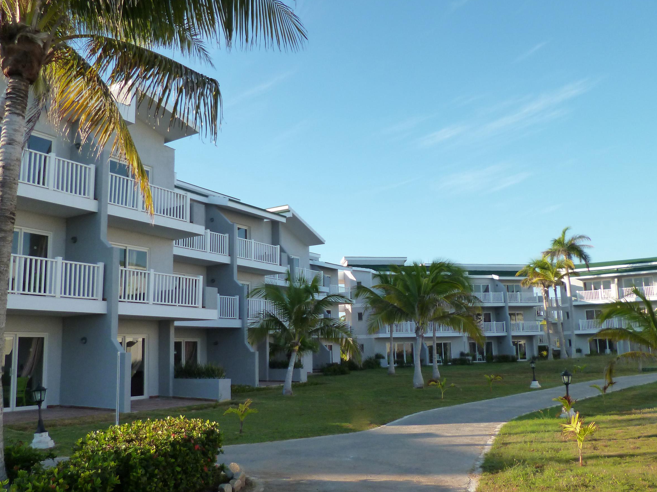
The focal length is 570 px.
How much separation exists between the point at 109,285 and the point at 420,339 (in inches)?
527

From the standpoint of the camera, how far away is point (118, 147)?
9.81 metres

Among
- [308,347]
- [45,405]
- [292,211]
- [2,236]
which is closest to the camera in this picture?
[2,236]

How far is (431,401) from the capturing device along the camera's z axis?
753 inches

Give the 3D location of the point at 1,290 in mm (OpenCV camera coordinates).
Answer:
(-3343, 452, 5730)

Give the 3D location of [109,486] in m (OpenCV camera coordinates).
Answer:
(-1.93, 2.13, 4.96)

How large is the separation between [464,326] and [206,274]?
11.6 metres

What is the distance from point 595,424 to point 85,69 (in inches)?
486

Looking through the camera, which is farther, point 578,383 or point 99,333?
point 578,383

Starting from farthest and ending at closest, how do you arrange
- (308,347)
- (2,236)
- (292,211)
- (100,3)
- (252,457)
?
(292,211)
(308,347)
(252,457)
(100,3)
(2,236)

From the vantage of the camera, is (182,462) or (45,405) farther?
(45,405)

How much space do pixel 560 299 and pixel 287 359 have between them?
32.0 meters

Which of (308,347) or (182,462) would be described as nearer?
(182,462)

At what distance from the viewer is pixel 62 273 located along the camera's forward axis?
50.4 feet

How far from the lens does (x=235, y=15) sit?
769 centimetres

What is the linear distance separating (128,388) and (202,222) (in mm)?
9417

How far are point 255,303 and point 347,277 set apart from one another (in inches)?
882

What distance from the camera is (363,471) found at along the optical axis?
8.69m

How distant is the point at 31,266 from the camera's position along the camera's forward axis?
15182mm

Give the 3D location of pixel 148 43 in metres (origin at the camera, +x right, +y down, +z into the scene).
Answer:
(-2.57, -2.89, 8.16)

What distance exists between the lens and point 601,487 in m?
7.30

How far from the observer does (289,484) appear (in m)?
7.82

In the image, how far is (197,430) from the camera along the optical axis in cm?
718
